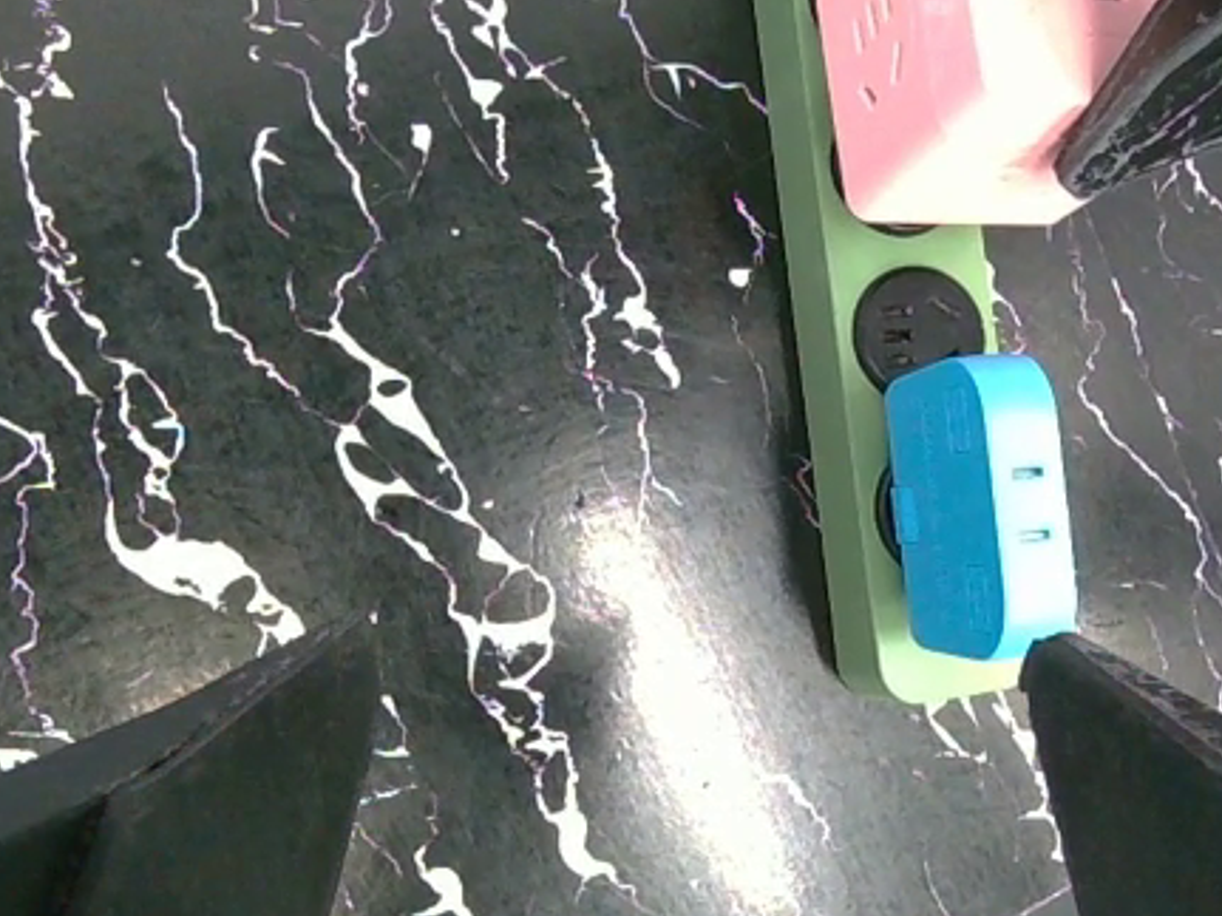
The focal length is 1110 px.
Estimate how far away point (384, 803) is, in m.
0.268
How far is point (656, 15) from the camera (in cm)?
30.3
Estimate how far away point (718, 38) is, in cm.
30.8
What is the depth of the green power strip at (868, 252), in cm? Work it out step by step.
Real size ≈ 5.2 cm
Opposite edges: (786, 263), (983, 238)
Size in pixels = sqrt((983 - 786)^2 + (263 - 238)^2) = 199 px
Distance from the camera = focal length * real size / size in pixels = 1110 * 5.2 / 199 = 29.0 cm
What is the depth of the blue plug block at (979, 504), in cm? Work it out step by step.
Real size ≈ 6.2 cm
Opposite edges: (961, 357), (999, 658)
Size in pixels = sqrt((999 - 961)^2 + (658 - 357)^2) = 303 px
Distance from the camera = focal length * real size / size in pixels = 1110 * 6.2 / 303 = 22.7 cm
